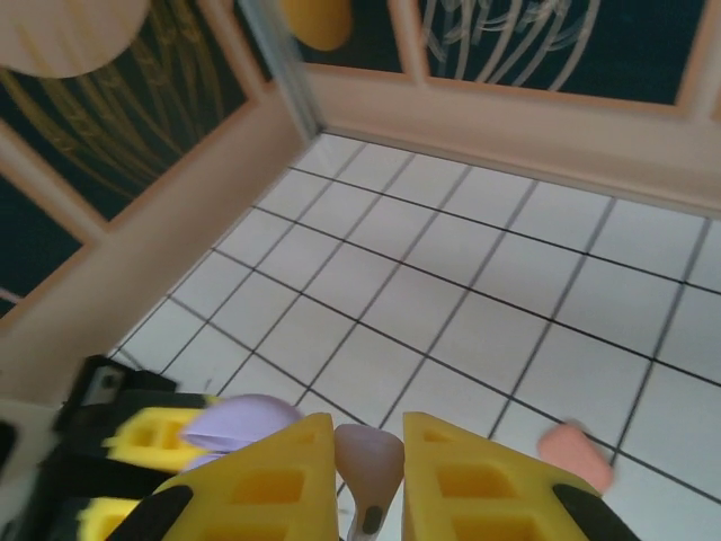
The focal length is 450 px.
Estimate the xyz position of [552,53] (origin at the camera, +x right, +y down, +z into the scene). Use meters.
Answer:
(0.220, -0.253, 0.505)

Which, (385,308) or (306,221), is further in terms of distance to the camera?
(306,221)

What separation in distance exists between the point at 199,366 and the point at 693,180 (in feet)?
2.120

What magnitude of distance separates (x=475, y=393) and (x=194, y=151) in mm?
561

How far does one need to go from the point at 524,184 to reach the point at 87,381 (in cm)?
57.1

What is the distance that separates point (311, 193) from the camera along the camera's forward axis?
0.730m

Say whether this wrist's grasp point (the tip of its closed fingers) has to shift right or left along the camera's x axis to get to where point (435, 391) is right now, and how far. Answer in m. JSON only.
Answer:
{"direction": "right", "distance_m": 0.078}

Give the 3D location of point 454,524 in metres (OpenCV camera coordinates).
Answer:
(0.012, 0.031, 0.055)

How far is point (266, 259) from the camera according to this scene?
66.6 centimetres

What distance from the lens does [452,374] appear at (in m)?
0.479

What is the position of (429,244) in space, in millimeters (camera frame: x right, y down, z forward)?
(93, -42, 596)

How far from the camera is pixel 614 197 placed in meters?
0.556

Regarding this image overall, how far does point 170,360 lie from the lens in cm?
60.2

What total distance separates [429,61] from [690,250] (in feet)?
1.314

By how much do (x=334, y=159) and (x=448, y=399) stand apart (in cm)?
46.9

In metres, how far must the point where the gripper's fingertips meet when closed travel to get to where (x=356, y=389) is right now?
0.418

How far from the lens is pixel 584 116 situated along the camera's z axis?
0.539 meters

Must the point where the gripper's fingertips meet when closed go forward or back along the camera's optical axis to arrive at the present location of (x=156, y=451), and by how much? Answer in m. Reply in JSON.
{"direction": "forward", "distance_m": 0.065}

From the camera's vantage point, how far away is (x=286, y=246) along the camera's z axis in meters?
0.672

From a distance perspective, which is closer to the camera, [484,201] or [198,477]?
[198,477]

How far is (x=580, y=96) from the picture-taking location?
0.522 meters

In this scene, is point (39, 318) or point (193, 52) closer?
point (39, 318)

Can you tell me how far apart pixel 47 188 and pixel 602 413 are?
0.695m

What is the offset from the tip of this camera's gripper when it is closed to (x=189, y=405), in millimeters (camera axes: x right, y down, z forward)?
(-66, 15, 74)

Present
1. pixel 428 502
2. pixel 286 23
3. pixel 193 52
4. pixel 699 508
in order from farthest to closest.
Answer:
pixel 286 23 → pixel 193 52 → pixel 699 508 → pixel 428 502

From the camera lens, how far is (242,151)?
0.781m

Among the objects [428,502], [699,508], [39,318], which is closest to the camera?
[428,502]
